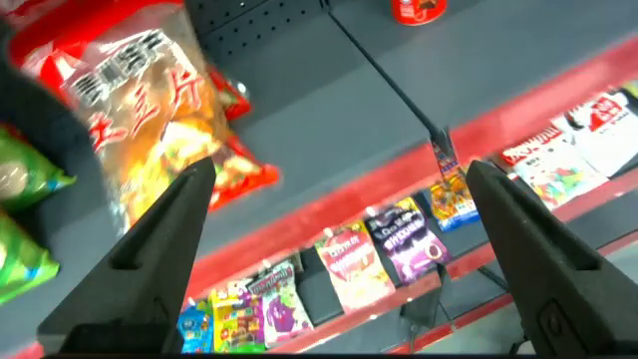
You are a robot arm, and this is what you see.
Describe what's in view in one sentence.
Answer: A two-fingered gripper is in front of dark grey shelves with red edges, holding colourful packaged snacks or sweets and a small red can-like item.
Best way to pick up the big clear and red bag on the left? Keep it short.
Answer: Pinch an edge gently, don't crush it
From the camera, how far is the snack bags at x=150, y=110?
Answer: 322mm
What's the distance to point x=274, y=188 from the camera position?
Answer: 334mm
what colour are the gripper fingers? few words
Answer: Black or dark grey
